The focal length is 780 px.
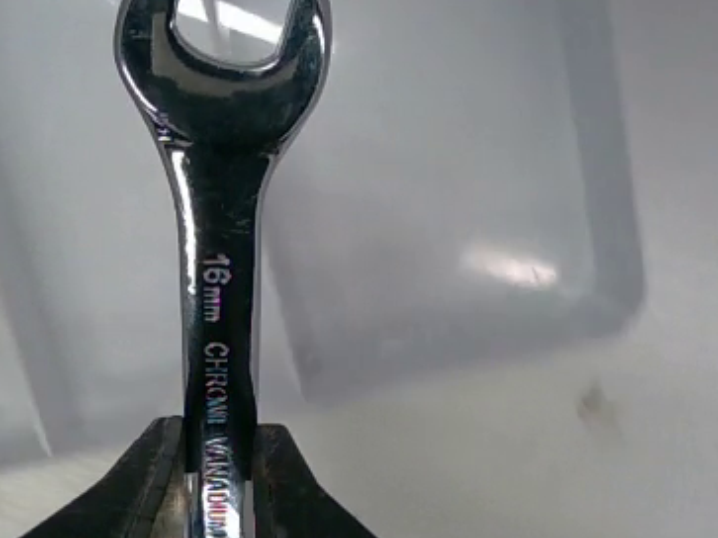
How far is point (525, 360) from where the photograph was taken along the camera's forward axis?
26.8 cm

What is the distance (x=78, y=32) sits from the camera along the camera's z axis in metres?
0.236

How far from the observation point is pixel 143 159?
243mm

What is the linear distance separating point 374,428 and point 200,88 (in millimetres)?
173

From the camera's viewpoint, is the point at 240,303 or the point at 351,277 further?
the point at 351,277

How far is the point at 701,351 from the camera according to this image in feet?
0.891

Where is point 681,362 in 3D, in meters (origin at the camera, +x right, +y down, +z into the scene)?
(0.106, 0.032, 0.272)

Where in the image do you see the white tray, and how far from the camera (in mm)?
[469, 240], 256 mm

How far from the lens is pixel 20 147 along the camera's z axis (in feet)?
0.784

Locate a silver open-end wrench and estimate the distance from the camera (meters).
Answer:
[220,163], 0.121 meters

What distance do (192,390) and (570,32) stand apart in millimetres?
179

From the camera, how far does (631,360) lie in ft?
0.887

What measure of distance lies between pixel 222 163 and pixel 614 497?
0.701 ft

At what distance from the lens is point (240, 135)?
0.394 ft

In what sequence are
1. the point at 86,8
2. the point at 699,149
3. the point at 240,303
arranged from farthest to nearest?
the point at 699,149
the point at 86,8
the point at 240,303

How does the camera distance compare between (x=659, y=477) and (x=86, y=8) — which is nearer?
(x=86, y=8)

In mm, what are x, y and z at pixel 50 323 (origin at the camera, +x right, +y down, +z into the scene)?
(-103, 18, 247)

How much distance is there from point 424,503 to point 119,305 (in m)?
0.127

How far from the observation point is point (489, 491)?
0.274 m
